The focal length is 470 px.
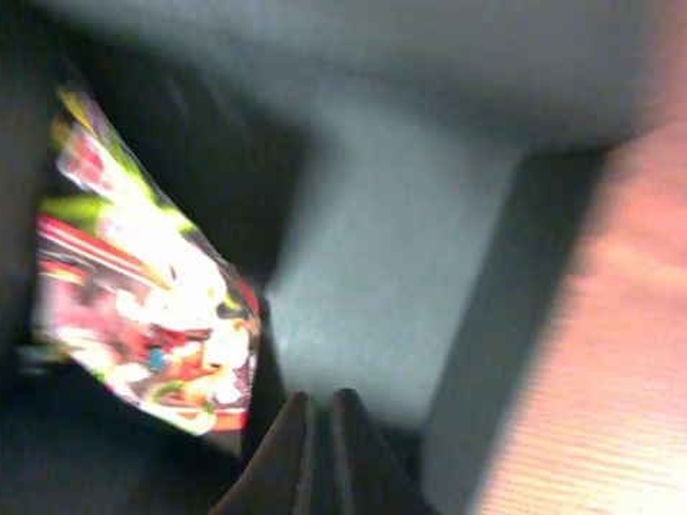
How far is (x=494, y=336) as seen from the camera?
22.0cm

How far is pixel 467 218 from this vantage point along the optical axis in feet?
0.690

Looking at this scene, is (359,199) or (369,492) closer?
(369,492)

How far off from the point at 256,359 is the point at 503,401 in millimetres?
111

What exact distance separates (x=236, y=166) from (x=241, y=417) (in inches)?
4.30

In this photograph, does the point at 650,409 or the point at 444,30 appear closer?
the point at 444,30

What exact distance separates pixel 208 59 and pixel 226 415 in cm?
15.3

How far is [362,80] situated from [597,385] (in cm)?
17.9

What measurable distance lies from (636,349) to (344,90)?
0.588ft

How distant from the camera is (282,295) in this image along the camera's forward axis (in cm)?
21.6

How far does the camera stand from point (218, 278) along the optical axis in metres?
0.171

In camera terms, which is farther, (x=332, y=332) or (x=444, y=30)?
(x=332, y=332)

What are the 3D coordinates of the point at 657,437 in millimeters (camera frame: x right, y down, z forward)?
(151, 87, 231)

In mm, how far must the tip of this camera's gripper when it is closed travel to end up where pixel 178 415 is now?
121

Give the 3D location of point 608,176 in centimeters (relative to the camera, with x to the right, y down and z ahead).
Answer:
(11.5, -3.5, 20.7)

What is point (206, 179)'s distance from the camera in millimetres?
205

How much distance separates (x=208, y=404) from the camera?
195 mm

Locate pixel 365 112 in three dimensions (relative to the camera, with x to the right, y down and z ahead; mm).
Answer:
(9, -63, 201)

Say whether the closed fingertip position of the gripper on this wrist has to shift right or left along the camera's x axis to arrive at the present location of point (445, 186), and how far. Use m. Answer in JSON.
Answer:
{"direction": "right", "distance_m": 0.050}

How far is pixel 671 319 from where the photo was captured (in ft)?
0.722

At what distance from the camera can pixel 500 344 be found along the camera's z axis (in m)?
0.220

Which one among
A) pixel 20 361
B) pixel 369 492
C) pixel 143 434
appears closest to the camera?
pixel 369 492

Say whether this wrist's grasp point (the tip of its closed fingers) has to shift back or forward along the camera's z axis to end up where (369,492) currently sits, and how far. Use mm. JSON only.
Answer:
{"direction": "back", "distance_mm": 34}

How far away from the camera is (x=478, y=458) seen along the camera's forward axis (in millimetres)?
181

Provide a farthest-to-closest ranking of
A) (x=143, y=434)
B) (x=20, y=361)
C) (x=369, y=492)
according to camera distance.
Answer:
(x=143, y=434) → (x=20, y=361) → (x=369, y=492)

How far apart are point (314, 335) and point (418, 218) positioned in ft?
0.239

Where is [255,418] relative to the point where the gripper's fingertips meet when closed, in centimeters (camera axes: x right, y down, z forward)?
(-3.8, 4.5, 13.3)
